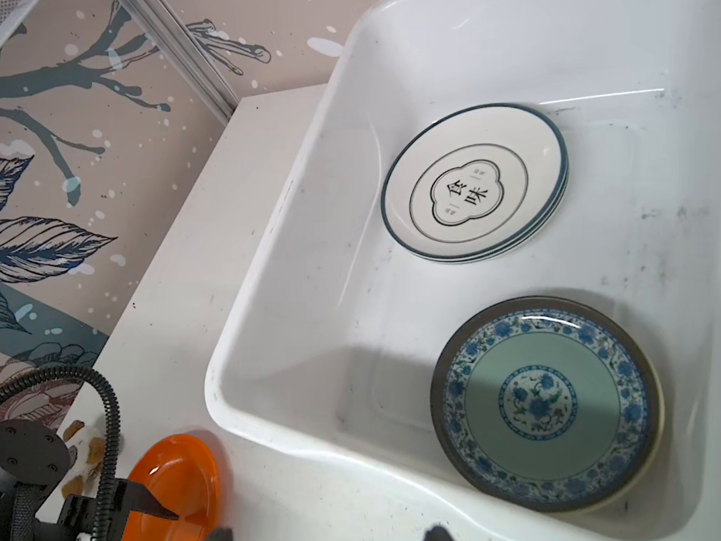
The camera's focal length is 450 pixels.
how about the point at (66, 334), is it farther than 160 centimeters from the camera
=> nope
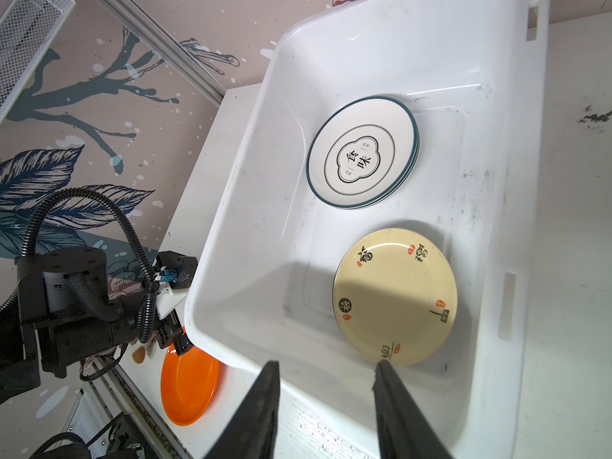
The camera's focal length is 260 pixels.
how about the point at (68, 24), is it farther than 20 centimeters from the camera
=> yep
